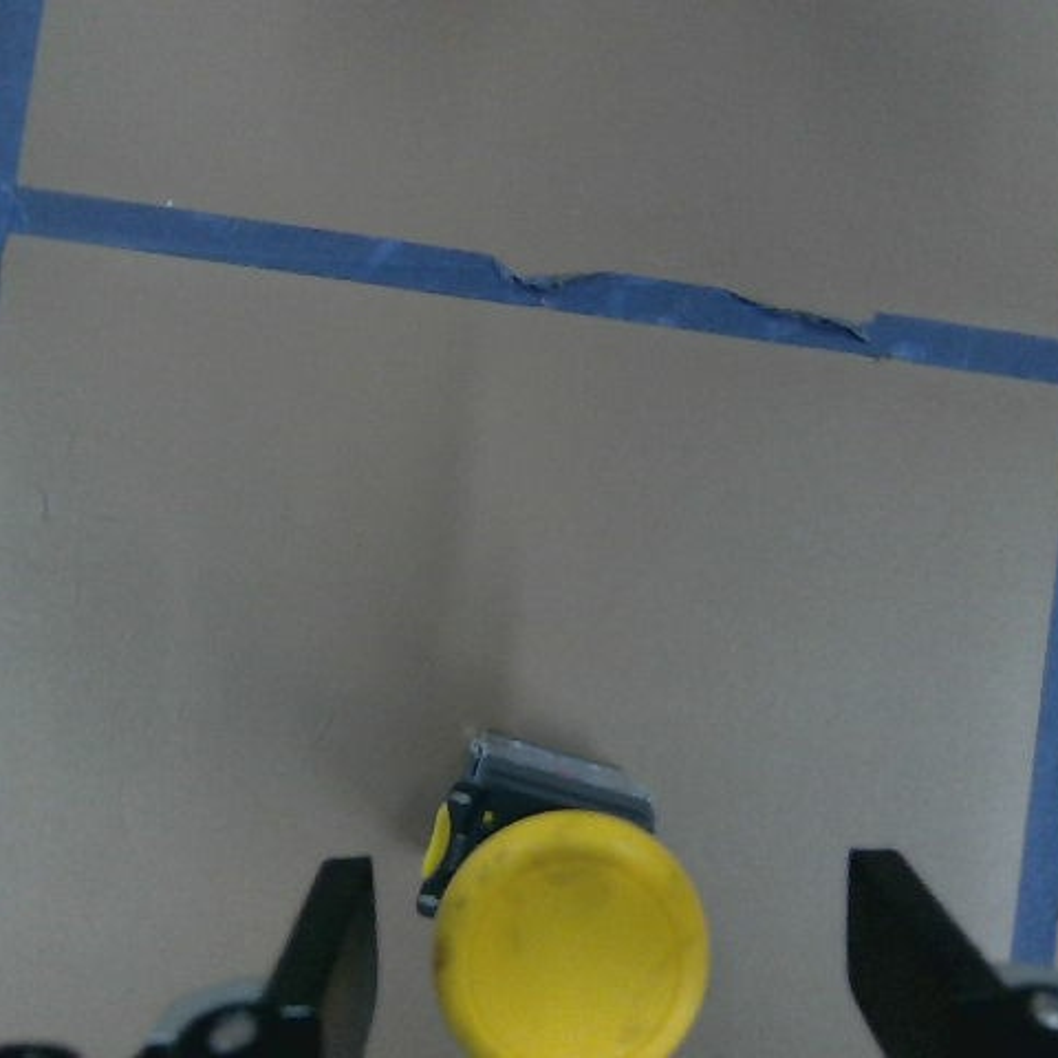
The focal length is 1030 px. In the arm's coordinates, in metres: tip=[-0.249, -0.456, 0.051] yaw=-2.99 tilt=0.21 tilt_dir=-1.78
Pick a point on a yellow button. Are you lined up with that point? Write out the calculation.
Yellow button: at (574, 926)
Spot straight below the gripper: (606, 898)
Offset right in the picture ~ -0.007 m
Offset up in the picture ~ 0.000 m
Picture right, in the arm's axes = (cos(yaw), sin(yaw)) = (cos(-2.99), sin(-2.99)) = (-0.989, -0.151)
Picture up, in the arm's axes = (-sin(yaw), cos(yaw)) = (0.151, -0.989)
Move = offset right * picture right + offset up * picture up = -0.007 * (-0.989, -0.151) + 0.000 * (0.151, -0.989) = (0.007, 0.001) m
New position = tip + move = (-0.249, -0.456) + (0.007, 0.001) = (-0.242, -0.455) m
Length of the move = sqrt(0.007**2 + 0.001**2) = 0.007 m
Lined up (within 0.02 m)? 0.007 < 0.02, so yes
